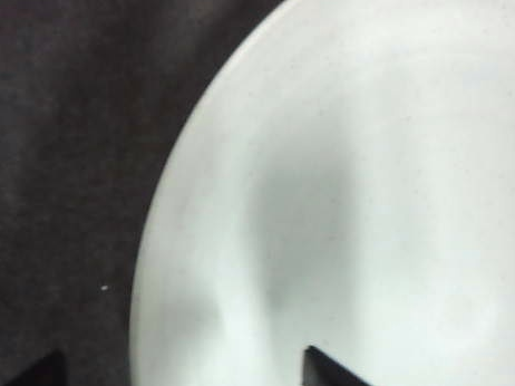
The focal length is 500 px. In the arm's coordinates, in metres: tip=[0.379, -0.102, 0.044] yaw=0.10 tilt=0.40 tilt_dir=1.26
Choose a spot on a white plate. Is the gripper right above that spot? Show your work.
White plate: pixel (341, 210)
Going straight down, the gripper lands at: (188, 361)
Gap right in the picture ≈ 0.046 m
Gap up in the picture ≈ 0.039 m
Picture right, in the arm's axes = (cos(yaw), sin(yaw)) = (cos(0.10), sin(0.10)) = (0.995, 0.100)
Picture up, in the arm's axes = (-sin(yaw), cos(yaw)) = (-0.100, 0.995)
Move = gap right × picture right + gap up × picture up = 0.046 × (0.995, 0.100) + 0.039 × (-0.100, 0.995) = (0.042, 0.043) m
New position = tip + move = (0.379, -0.102) + (0.042, 0.043) = (0.421, -0.059) m
Length of the move = √(0.042² + 0.043²) = 0.060 m
Lined up (within 0.02 m)? 0.060 ≥ 0.02, so no
